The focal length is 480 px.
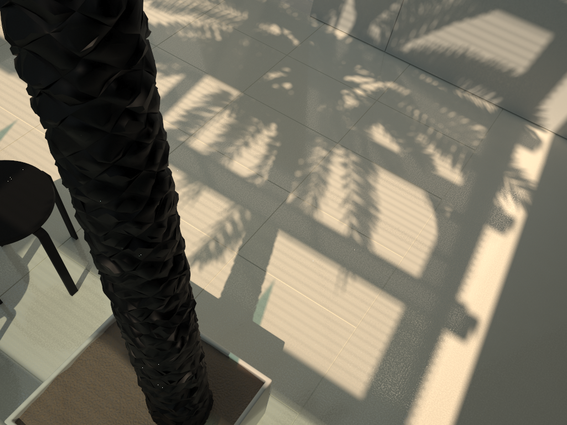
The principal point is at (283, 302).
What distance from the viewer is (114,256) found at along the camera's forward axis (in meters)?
1.22

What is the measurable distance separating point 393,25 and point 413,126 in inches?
51.1

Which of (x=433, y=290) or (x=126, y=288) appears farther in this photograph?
(x=433, y=290)

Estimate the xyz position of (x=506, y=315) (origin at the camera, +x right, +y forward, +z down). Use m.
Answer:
(1.80, 3.88, 0.11)

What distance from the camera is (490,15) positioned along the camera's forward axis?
4.76 m

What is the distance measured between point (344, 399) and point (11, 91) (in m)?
4.20

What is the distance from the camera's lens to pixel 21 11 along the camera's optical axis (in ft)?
2.41

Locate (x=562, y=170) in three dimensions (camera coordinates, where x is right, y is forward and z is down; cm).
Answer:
(277, 480, -131)

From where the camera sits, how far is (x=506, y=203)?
4501 millimetres

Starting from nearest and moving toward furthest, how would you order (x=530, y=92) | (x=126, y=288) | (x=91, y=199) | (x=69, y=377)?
(x=91, y=199), (x=126, y=288), (x=69, y=377), (x=530, y=92)

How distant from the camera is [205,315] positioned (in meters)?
3.62

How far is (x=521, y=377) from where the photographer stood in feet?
11.9

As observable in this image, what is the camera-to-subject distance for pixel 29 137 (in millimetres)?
4319

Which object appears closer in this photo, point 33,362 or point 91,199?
point 91,199

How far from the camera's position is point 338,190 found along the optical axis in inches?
172

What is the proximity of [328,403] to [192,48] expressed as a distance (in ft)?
13.4

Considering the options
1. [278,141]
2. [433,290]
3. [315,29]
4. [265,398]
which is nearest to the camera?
[265,398]

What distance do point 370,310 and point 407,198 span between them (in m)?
1.27

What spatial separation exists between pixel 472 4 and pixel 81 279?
4542 mm

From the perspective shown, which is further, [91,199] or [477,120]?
[477,120]

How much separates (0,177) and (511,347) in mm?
3813

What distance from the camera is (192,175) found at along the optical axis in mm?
4286

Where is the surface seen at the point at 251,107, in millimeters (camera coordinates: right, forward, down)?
(-317, 4807, -1945)
